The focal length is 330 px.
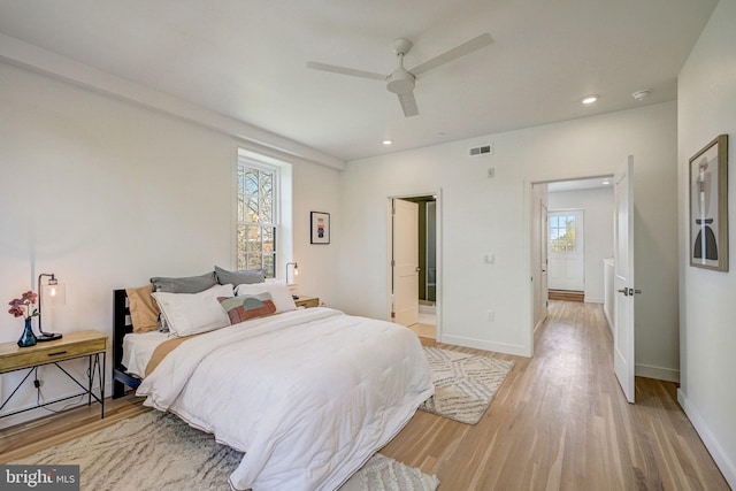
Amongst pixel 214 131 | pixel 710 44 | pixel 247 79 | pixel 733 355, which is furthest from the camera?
pixel 214 131

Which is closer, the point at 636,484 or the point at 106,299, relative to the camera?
the point at 636,484

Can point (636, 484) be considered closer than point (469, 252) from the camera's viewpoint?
Yes

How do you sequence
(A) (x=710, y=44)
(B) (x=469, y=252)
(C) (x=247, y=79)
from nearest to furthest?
(A) (x=710, y=44) → (C) (x=247, y=79) → (B) (x=469, y=252)

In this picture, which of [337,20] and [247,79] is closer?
[337,20]

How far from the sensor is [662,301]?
3.32 m

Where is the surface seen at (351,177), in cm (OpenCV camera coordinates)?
(-27, -111, 549)

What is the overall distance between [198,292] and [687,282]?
4123mm

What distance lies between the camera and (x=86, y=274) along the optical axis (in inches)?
111

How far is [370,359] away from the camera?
2.26 metres

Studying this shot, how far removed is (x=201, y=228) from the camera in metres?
3.63

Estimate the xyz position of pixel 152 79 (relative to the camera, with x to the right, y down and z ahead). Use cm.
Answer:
(-187, -144, 291)

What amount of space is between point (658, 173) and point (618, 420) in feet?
7.92

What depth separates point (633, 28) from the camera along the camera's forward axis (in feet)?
7.22

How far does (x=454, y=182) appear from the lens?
14.9ft

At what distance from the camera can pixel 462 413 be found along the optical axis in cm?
262

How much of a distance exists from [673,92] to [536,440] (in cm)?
330

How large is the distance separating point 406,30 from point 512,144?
95.4 inches

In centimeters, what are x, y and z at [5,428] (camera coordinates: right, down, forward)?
(-258, 130, 238)

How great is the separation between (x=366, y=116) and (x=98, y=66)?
2.37m

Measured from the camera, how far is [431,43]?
2.37 metres

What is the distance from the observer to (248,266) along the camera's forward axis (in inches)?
171

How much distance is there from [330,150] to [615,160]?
3504mm
